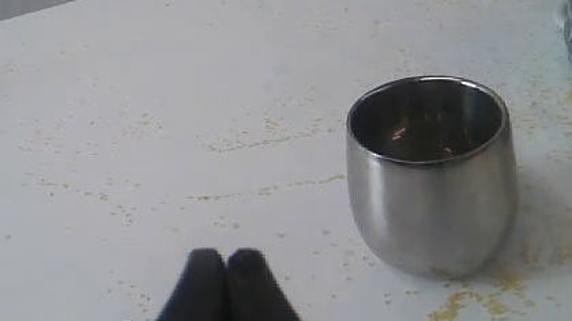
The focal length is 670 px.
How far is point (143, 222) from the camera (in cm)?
39.1
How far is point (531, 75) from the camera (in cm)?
42.3
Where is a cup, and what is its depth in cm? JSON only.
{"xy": [432, 172], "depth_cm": 27.2}
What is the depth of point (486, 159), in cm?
27.1
